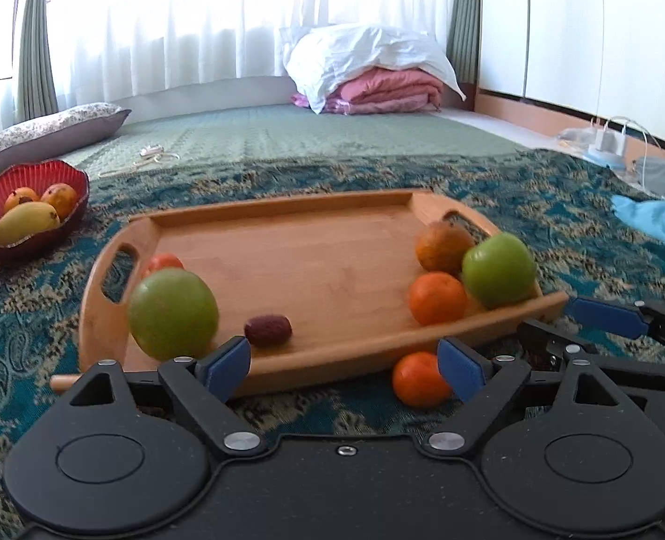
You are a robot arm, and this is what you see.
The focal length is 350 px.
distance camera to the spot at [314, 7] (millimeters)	1320
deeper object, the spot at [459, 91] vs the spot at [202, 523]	spot at [459, 91]
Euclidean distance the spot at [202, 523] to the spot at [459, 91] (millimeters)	1656
